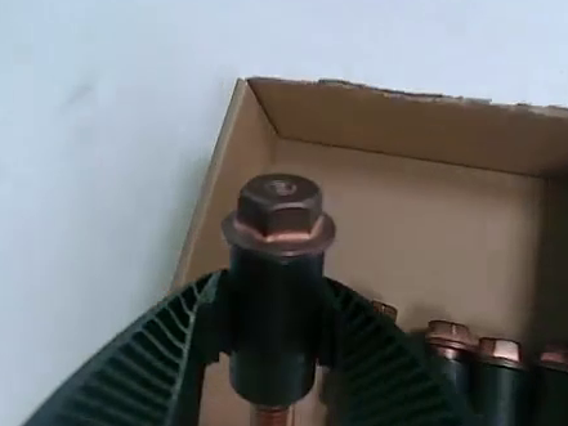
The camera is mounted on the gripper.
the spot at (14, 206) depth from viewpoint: 29.4 centimeters.
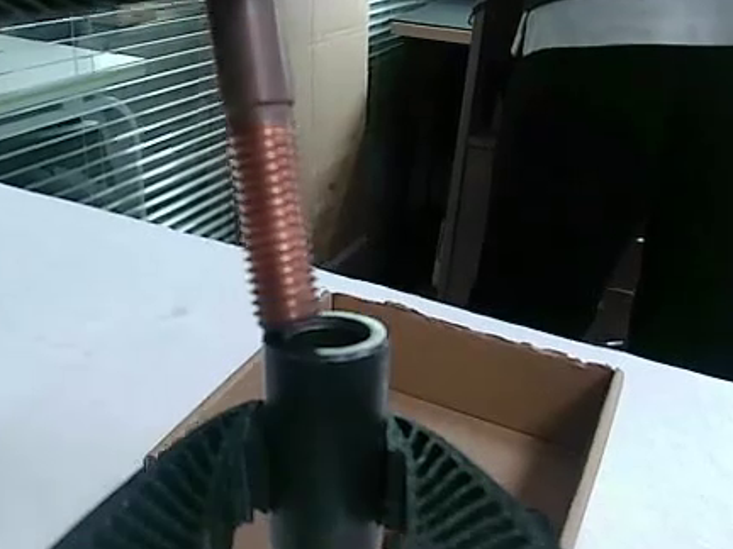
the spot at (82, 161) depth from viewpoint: 97.3 centimeters.
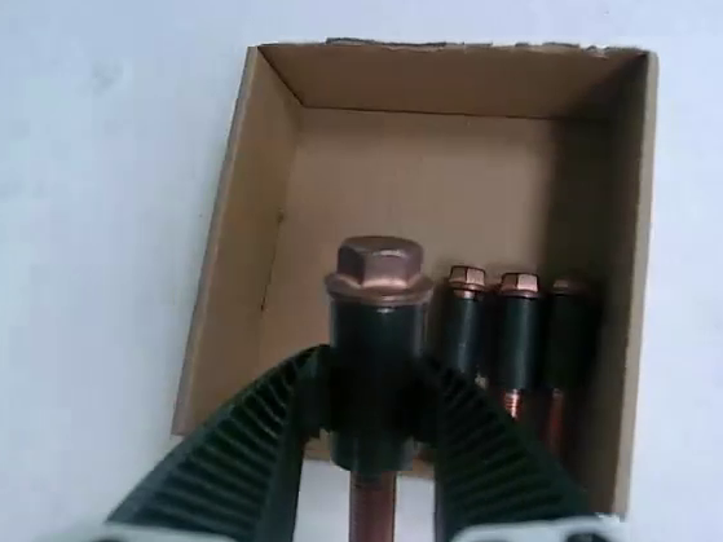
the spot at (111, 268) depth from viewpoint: 29.1 centimeters.
